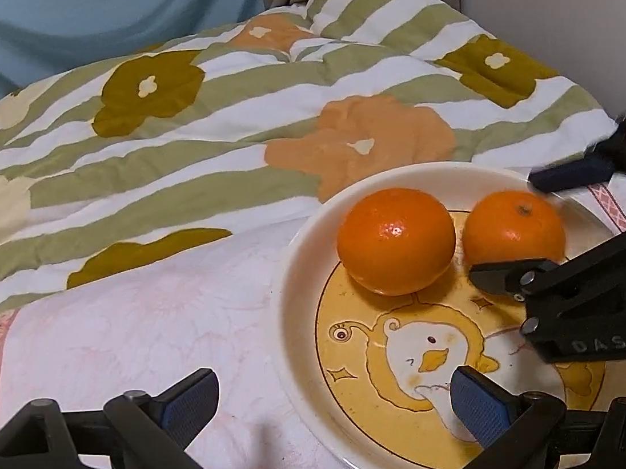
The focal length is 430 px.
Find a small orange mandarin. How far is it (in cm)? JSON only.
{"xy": [396, 238], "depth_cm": 20.2}
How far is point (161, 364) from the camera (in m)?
0.225
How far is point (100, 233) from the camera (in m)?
0.569
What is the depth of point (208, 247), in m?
0.293
